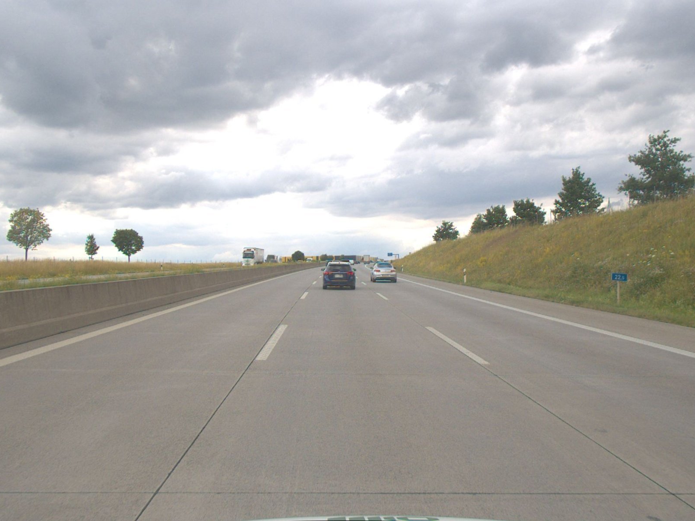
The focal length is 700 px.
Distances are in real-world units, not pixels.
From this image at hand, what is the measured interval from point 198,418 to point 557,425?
11.2 feet

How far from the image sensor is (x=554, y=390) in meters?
8.41

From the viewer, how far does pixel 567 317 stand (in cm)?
1955

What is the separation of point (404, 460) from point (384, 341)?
7.85 meters

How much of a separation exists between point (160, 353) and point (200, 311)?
9.65m

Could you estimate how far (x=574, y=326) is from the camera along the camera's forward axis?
16.9 meters

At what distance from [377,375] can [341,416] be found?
96.6 inches

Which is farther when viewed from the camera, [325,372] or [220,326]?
[220,326]

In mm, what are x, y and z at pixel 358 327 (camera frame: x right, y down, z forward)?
(244, 1475, 16325)

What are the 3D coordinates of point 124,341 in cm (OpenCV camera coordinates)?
(-414, 142, 1299)

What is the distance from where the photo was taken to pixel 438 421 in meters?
6.69

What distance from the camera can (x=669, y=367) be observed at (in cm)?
1018

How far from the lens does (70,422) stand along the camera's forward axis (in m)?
6.54

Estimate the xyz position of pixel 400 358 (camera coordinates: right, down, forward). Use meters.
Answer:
(0.83, 1.47, 10.98)

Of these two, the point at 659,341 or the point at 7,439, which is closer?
the point at 7,439

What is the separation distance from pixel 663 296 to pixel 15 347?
22771 mm

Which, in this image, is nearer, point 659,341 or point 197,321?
point 659,341

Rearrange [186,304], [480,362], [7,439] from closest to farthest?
1. [7,439]
2. [480,362]
3. [186,304]

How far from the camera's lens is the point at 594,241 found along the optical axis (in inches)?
1801

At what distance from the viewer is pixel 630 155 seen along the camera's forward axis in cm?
5764

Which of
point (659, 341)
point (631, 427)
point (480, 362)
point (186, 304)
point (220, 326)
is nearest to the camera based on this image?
point (631, 427)

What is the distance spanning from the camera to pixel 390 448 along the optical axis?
5740mm

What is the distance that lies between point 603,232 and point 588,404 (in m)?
42.4
